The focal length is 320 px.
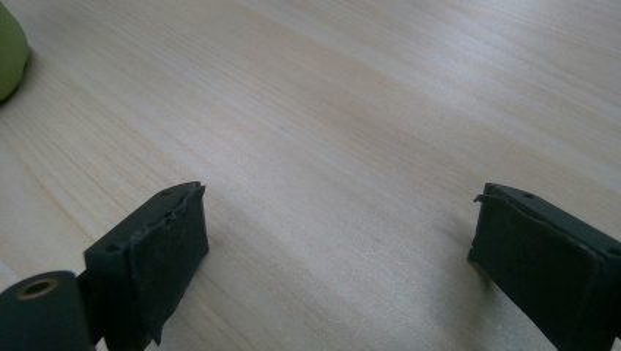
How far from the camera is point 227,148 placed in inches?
4.72

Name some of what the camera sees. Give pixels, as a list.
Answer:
- bottle (10, 50)

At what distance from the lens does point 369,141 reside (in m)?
0.12

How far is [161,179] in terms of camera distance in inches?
4.47

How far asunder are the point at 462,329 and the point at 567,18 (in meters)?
0.16

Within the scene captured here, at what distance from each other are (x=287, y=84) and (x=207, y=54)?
41 mm

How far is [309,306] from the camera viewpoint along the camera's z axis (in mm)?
94

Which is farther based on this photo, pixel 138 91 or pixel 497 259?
pixel 138 91

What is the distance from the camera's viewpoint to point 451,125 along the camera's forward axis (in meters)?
0.13

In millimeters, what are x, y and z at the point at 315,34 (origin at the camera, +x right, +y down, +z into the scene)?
(3, -67, 150)

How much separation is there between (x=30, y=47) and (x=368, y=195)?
16.6 centimetres

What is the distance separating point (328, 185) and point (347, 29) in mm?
84

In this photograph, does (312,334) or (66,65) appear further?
(66,65)

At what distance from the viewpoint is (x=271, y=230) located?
0.10 metres

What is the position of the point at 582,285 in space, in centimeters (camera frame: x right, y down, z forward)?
(4.8, 2.0, 5.6)

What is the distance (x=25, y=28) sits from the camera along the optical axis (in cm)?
15.2

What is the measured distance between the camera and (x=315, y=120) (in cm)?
12.6

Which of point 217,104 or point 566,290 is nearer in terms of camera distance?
point 566,290
